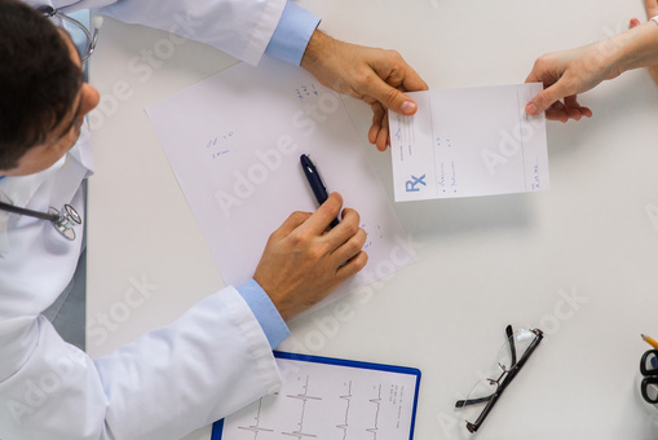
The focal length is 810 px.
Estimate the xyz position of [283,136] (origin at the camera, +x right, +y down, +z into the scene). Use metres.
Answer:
(-0.06, -0.12, 1.14)

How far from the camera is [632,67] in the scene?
109cm

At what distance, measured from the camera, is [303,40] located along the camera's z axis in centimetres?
111

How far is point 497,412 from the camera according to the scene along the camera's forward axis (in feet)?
3.69

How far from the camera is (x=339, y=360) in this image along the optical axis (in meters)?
1.14

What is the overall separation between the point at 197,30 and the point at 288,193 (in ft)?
0.85

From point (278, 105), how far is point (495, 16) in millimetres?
332

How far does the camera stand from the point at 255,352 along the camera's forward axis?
1.11 m

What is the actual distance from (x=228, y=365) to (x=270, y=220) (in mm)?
198

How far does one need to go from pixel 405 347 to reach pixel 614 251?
0.32m

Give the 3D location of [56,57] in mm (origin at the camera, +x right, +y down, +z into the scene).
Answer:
(-269, -162, 825)

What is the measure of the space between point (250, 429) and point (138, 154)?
40cm

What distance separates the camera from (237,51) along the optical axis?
1.13m

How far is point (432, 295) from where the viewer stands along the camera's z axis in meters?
1.13

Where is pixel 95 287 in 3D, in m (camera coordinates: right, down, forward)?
(-0.31, 0.09, 1.15)

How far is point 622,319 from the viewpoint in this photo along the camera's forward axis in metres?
1.11

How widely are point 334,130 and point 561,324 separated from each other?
414mm

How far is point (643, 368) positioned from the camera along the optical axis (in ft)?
3.43
